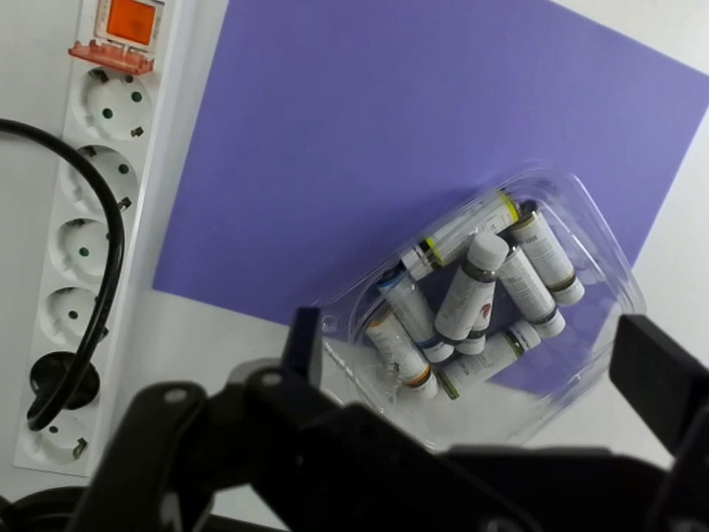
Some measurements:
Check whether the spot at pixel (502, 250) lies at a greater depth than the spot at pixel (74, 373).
Yes.

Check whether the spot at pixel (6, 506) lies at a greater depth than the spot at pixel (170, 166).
Yes.

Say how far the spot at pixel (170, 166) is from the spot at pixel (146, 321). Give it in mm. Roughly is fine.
About 108 mm.

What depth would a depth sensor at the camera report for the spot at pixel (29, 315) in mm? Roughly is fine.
About 361 mm.

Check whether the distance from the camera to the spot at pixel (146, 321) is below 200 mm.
No.

